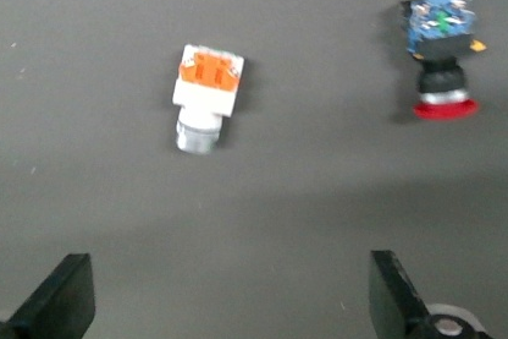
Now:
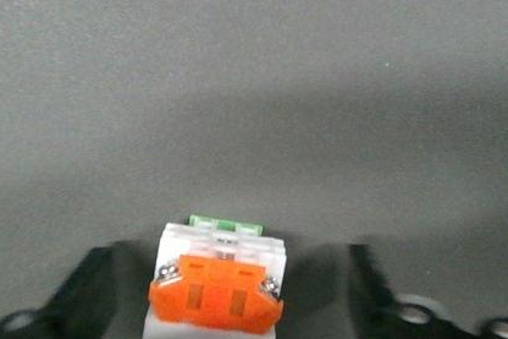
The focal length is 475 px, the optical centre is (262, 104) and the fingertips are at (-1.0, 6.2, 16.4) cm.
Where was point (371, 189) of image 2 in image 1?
[290, 40]
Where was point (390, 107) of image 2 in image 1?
out of view
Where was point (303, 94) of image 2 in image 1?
out of view
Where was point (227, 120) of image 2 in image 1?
out of view
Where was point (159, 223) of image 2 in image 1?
[184, 44]
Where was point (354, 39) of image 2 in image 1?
out of view
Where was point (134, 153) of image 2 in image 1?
[174, 11]
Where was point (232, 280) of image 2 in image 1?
[216, 66]
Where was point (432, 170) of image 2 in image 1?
[322, 32]
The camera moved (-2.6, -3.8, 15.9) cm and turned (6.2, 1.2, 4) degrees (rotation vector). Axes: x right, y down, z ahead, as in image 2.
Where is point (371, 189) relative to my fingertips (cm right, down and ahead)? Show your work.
In image 1: (290, 40)
Lens distortion: small
Corrected for the turn = (290, 40) rotated by (-6.2, -1.2, -4) degrees = (277, 90)
Disparity in y = 90 - 189 = -99 px
Pixels from centre = 90 - 104 = -14 px
Depth = (focal length * move down - pixels from centre * move ahead) / disparity = (475 * (-3.8) - (-14) * 15.9) / (-99) = (-1805 - (-222.6)) / (-99) = -1582.4 / (-99) = 16.0 cm
Right of the camera = (x - centre x) * depth / focal length = (371 - 262) * 16.0 / 475 = 3.7 cm
Down from the camera = (y - centre y) * depth / focal length = (189 - 104) * 16.0 / 475 = 2.9 cm
From the fingertips = (right, down, depth) - fingertips = (3.7, 2.9, 16.0) - (-1.0, 6.2, 16.4) = (4.7, -3.3, -0.4) cm
Between the fingers? no
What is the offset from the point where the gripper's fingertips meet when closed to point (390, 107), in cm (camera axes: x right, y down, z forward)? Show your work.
In image 1: out of view, so can't triangulate
Depth ~ 15.2 cm
Right of the camera = (x - centre x) * depth / focal length = (390 - 262) * 15.2 / 475 = 4.1 cm
Down from the camera = (y - centre y) * depth / focal length = (107 - 104) * 15.2 / 475 = 0.1 cm
From the fingertips = (right, down, depth) - fingertips = (4.1, 0.1, 15.2) - (-1.0, 6.2, 16.4) = (5.1, -6.1, -1.2) cm
Between the fingers? no
